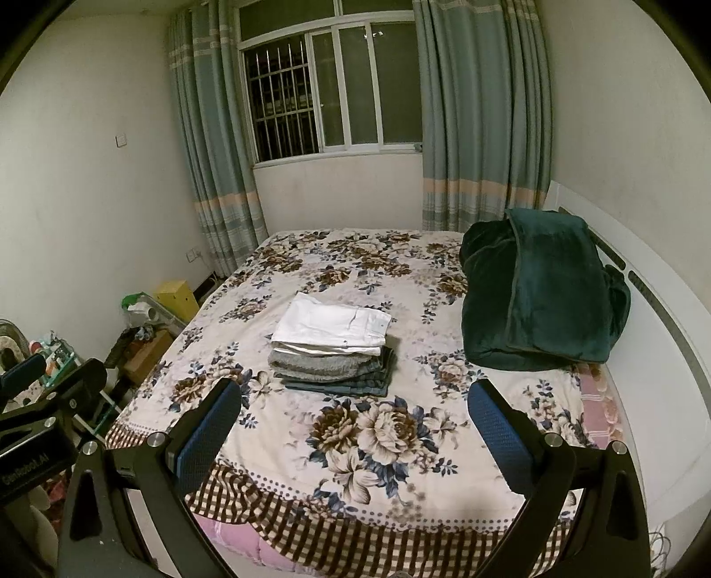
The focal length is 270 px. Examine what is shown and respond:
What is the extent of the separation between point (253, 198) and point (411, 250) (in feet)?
4.335

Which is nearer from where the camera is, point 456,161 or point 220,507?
point 220,507

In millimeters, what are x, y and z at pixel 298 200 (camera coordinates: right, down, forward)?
(-409, -760, 1959)

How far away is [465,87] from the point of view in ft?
3.824

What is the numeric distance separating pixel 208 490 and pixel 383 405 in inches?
22.40

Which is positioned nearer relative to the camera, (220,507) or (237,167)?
(220,507)

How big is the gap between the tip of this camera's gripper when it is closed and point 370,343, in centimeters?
58.4

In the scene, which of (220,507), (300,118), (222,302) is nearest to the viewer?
(220,507)

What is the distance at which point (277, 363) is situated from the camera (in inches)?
30.47

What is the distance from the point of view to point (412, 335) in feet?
3.199

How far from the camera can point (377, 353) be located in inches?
27.78

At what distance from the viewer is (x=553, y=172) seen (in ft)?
4.044

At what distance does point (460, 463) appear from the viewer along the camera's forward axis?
1.897ft

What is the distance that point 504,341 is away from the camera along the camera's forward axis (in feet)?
2.488

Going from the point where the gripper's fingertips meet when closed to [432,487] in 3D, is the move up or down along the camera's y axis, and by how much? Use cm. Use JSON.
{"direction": "down", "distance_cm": 42.3}

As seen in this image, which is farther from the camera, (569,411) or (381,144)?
(381,144)

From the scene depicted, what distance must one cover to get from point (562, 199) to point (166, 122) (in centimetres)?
284.9

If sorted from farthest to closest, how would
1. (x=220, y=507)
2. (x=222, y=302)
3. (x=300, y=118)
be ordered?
(x=300, y=118), (x=222, y=302), (x=220, y=507)

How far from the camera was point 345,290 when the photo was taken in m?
1.225

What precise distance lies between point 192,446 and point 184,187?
97.73 inches

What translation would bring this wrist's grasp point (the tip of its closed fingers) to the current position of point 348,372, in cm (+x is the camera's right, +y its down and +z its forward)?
(-1.3, 16.2, 61.0)

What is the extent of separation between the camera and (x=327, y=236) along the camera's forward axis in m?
1.721

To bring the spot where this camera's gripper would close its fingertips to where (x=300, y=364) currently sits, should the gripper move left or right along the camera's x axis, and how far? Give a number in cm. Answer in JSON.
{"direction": "left", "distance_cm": 14.9}

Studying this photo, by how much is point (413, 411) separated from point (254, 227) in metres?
1.897

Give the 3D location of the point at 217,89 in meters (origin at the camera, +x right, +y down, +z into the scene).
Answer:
(-0.968, -1.508, 1.335)

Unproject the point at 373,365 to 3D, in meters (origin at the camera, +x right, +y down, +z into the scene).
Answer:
(0.058, 0.177, 0.740)

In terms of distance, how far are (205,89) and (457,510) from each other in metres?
2.607
